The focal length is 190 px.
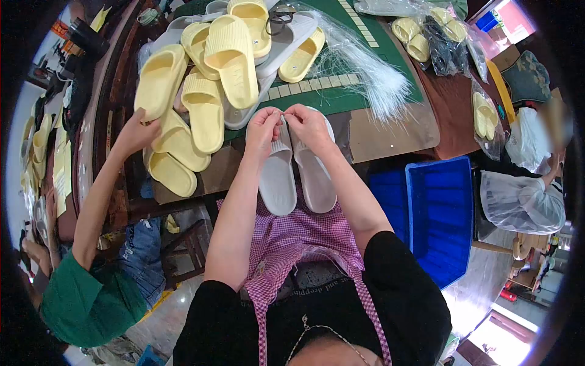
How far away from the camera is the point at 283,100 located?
505 mm

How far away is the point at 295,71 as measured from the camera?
0.468 m

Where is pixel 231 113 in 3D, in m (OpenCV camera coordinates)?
(-0.167, -0.190, 0.472)

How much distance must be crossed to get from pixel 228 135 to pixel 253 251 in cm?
32.1

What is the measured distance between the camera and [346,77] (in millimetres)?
483

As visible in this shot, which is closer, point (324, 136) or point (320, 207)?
point (324, 136)

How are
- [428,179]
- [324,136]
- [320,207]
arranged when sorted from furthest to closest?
1. [428,179]
2. [320,207]
3. [324,136]

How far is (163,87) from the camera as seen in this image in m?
0.290

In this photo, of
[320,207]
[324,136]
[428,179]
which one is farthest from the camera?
[428,179]

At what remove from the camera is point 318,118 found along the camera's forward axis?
359mm

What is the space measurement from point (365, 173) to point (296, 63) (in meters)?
0.767

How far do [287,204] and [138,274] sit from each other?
22.30 inches

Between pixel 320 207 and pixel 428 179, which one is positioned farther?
pixel 428 179

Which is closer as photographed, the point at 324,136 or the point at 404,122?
the point at 324,136

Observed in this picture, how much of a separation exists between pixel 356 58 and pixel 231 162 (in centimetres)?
49.0

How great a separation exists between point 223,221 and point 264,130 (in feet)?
0.632

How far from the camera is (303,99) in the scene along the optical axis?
49.8 centimetres

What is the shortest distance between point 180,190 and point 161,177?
0.080 meters

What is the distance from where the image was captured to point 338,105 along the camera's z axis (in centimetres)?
48.0

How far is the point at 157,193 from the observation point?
0.475 m

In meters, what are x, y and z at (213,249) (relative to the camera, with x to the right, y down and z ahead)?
(-0.136, 0.117, 0.290)

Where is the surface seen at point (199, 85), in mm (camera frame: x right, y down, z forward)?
(-228, -239, 373)

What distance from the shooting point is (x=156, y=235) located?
1.722ft
